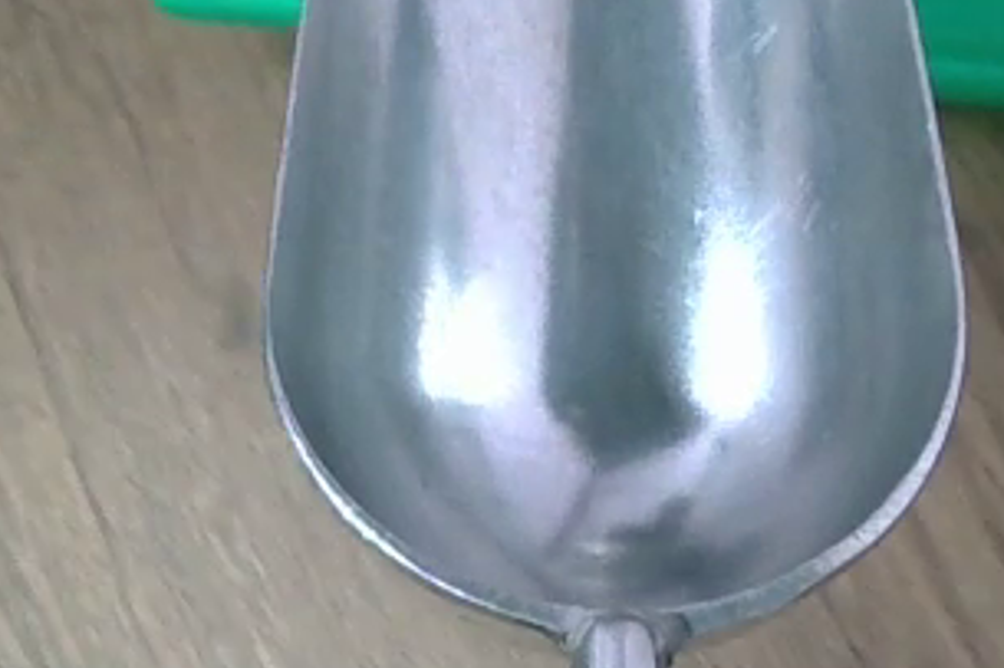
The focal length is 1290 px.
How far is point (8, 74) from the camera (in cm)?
31.3
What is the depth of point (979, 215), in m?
0.27
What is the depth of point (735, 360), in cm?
11.0
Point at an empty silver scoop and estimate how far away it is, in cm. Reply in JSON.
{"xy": [620, 192], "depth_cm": 11.7}
